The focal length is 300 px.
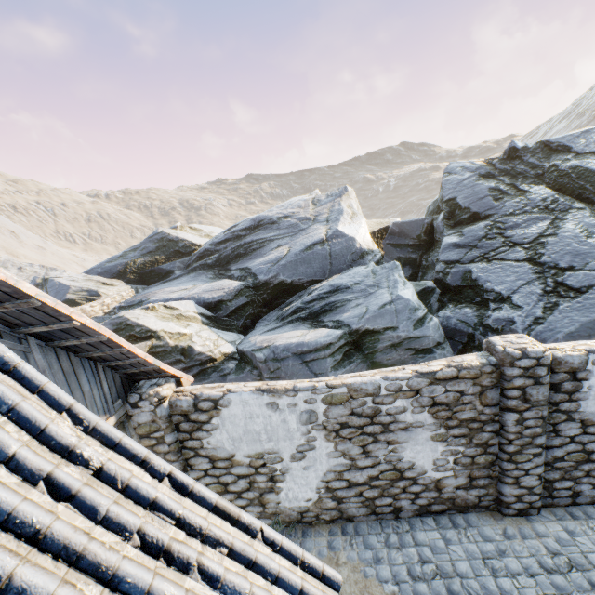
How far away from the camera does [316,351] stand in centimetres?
845

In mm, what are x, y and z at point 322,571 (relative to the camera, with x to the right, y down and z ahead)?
(186, 2067, 2246)

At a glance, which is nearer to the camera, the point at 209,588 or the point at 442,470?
the point at 209,588

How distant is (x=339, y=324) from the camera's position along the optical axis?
926cm

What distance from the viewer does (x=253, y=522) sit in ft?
7.12

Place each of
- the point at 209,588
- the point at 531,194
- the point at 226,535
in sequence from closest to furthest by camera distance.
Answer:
the point at 209,588
the point at 226,535
the point at 531,194

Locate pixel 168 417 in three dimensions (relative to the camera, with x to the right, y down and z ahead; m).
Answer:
(-2.26, 2.11, 5.21)

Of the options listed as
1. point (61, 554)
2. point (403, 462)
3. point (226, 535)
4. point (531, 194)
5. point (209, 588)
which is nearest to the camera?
point (61, 554)

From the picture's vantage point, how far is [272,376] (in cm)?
884

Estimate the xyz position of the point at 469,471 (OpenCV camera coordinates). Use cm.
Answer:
(305, 310, 529)

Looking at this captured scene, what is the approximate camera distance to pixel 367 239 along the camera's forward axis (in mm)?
14992

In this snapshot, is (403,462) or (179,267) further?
(179,267)

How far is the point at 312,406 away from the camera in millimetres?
5098

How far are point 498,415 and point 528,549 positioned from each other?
218 cm

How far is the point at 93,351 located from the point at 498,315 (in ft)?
30.7

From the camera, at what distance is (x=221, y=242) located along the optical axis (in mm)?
19359

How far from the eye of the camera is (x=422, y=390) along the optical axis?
4906 mm

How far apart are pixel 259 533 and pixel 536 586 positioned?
5.08 meters

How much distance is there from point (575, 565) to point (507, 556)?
2.99 ft

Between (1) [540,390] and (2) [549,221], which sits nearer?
(1) [540,390]

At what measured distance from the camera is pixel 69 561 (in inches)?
57.3

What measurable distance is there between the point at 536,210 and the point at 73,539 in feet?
43.6

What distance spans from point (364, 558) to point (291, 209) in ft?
56.3
